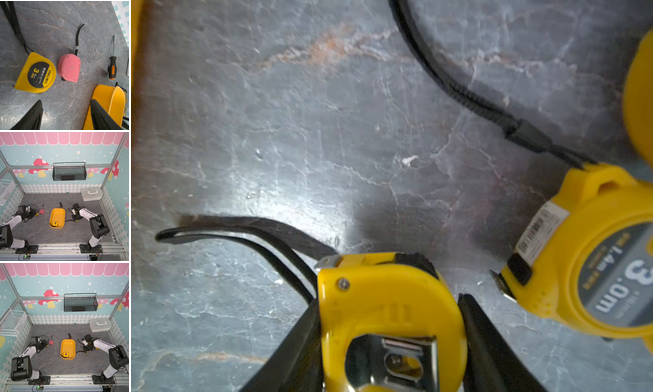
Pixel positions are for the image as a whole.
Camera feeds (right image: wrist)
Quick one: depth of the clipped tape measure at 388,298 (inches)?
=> 2.9in
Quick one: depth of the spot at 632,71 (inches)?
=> 3.0in
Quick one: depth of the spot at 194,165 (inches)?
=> 4.1in
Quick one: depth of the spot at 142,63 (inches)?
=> 3.7in
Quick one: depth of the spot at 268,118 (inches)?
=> 3.9in
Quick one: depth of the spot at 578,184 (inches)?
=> 3.2in
